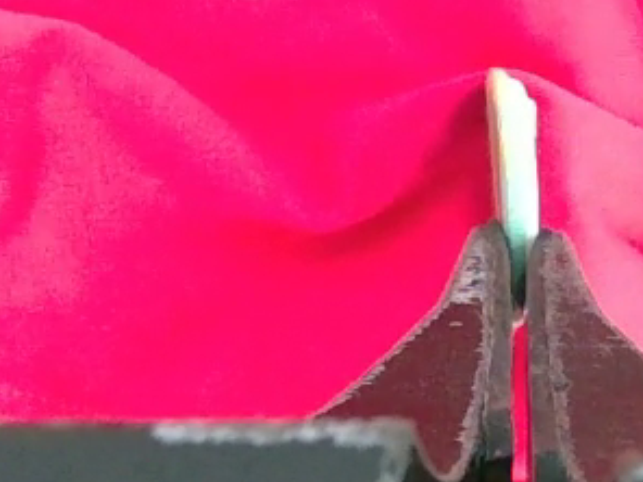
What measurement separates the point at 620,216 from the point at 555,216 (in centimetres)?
1.8

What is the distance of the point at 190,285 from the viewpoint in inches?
7.76

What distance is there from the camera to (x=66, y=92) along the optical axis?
0.20m

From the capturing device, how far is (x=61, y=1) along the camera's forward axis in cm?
19.8

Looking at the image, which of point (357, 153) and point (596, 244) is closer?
point (596, 244)

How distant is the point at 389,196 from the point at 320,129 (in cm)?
2.3

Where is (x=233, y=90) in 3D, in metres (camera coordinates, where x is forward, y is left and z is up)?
(0.199, 0.017, 0.031)

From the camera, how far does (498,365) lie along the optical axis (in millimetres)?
93

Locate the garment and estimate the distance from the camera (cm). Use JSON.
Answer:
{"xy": [94, 46], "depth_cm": 19.5}

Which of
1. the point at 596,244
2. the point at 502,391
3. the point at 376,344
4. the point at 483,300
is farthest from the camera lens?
the point at 376,344

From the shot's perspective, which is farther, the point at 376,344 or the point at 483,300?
the point at 376,344

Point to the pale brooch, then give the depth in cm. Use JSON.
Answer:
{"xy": [513, 163], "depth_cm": 13.6}

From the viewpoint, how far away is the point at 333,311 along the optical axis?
0.616 feet

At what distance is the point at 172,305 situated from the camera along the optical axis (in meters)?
0.20

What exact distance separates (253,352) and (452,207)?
49mm

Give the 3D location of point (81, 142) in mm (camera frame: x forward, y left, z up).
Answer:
(195, 45, 20)

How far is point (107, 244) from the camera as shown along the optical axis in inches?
7.73

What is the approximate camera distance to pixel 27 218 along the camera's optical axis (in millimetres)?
196

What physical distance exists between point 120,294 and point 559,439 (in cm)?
13.8
